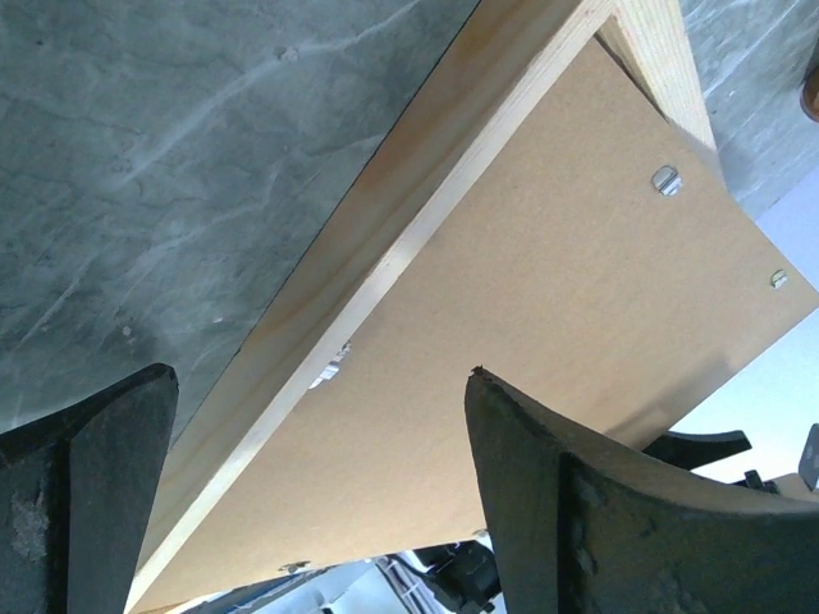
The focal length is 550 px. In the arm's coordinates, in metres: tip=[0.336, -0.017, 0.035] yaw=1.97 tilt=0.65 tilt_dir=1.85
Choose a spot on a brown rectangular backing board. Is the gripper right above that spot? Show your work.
Brown rectangular backing board: at (584, 284)
Going straight down, the gripper lands at: (293, 344)
Error right in the picture ≈ 0.138 m
Error up in the picture ≈ -0.061 m, ignoring height (the point only appears above the landing spot because of the viewpoint)
Picture right, in the arm's axes = (cos(yaw), sin(yaw)) = (cos(1.97), sin(1.97)) = (-0.389, 0.921)
Picture up, in the arm's axes = (-sin(yaw), cos(yaw)) = (-0.921, -0.389)
Move = error right · picture right + error up · picture up = 0.138 · (-0.389, 0.921) + (-0.061) · (-0.921, -0.389) = (0.002, 0.151) m
Target = tip + move = (0.336, -0.017) + (0.002, 0.151) = (0.338, 0.134) m
Length of the move = √(0.002² + 0.151²) = 0.151 m
Lined up (within 0.02 m)? 0.151 ≥ 0.02, so no
